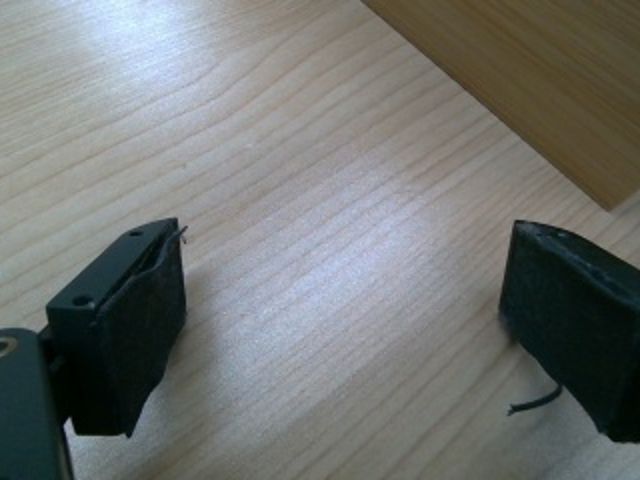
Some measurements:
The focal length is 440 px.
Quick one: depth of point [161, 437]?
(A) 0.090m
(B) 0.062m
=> (A)
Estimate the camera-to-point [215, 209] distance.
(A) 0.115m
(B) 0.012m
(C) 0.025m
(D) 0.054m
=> (A)
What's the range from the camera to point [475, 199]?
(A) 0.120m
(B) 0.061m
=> (A)
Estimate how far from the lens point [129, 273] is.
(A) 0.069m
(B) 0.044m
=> (A)
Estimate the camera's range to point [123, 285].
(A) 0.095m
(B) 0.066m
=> (B)
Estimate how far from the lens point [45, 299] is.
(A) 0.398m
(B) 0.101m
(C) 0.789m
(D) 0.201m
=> (B)
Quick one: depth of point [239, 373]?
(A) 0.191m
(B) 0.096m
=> (B)
